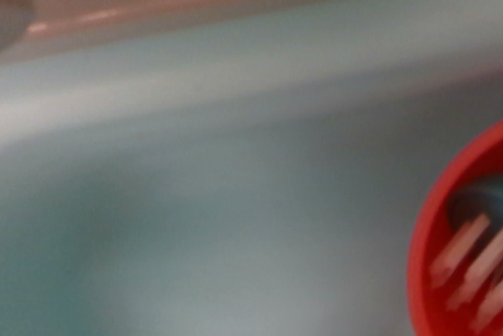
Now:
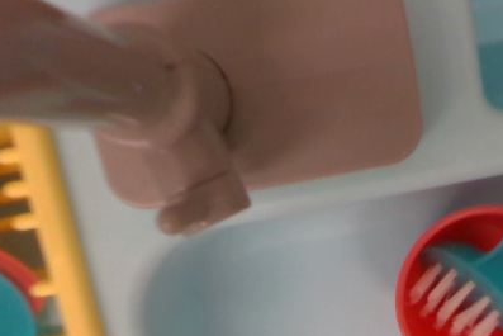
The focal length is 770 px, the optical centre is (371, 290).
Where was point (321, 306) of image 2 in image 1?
[281, 293]
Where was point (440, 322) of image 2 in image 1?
[483, 319]
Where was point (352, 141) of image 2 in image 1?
out of view
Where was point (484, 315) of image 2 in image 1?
out of view
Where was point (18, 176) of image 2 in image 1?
out of view
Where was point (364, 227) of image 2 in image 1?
[352, 160]
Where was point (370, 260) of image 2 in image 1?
[363, 217]
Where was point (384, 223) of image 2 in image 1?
[386, 154]
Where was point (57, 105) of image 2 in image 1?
out of view
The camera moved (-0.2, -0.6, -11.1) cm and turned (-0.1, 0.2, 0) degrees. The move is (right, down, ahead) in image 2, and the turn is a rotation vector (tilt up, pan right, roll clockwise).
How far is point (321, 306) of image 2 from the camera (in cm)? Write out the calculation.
Match in image 1: (281, 293)
Lens distortion: small
Corrected for the turn = (281, 293) rotated by (0.1, -0.2, 0) degrees = (278, 292)
Disparity in x = 278 - 321 = -43 px
Pixels from centre = 278 - 371 = -93 px
Depth = (focal length * move right - pixels from centre * move ahead) / disparity = (770 * (-0.2) - (-93) * (-11.1)) / (-43) = (-154 - 1032.3) / (-43) = -1186.3 / (-43) = 27.6 cm
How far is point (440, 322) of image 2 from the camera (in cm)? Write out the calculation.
Match in image 1: (483, 319)
Lens distortion: small
Corrected for the turn = (483, 319) rotated by (0.1, -0.2, 0) degrees = (480, 318)
Disparity in x = 480 - 440 = 40 px
Pixels from centre = 480 - 371 = 109 px
Depth = (focal length * move right - pixels from centre * move ahead) / disparity = (770 * (-0.2) - 109 * (-11.1)) / 40 = (-154 - (-1209.9)) / 40 = 1055.9 / 40 = 26.4 cm
